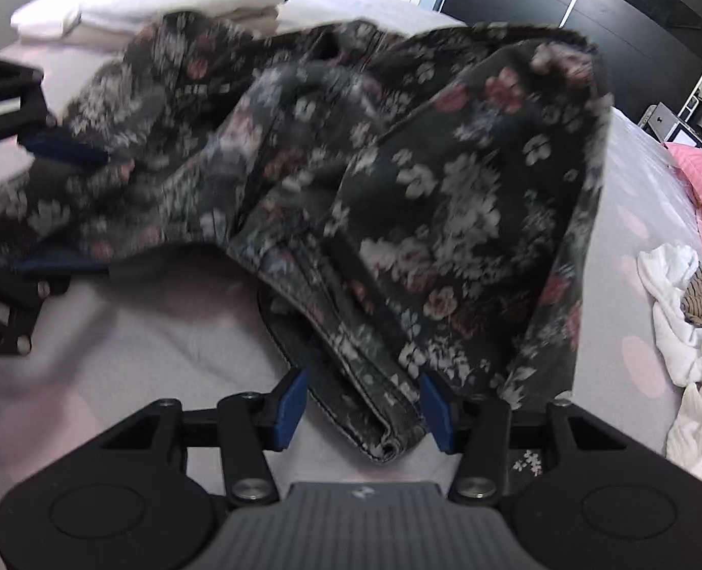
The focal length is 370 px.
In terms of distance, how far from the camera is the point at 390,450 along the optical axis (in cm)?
16.3

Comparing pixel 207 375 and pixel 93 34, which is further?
pixel 93 34

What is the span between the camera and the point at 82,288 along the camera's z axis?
190 millimetres

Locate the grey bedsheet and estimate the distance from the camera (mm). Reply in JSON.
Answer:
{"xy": [168, 312], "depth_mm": 199}

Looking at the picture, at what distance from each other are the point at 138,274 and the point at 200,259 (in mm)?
41

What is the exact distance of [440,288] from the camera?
0.637 feet

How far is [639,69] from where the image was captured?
1465 mm

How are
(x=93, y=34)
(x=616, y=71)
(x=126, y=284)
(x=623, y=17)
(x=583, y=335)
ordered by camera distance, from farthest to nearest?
(x=616, y=71)
(x=623, y=17)
(x=93, y=34)
(x=583, y=335)
(x=126, y=284)

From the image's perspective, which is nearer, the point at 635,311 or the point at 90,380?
the point at 90,380

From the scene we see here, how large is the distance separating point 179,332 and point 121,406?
0.053 metres

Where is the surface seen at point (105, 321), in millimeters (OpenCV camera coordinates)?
(-141, 21, 184)

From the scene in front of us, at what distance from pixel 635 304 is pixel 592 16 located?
2193mm

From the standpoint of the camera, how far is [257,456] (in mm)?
65

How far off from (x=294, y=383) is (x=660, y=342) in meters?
0.376

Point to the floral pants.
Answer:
(422, 210)

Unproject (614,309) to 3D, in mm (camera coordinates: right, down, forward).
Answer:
(261, 24, 309)

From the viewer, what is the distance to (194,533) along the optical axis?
43 mm

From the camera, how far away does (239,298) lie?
21.6cm

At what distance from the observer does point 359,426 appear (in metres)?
0.166
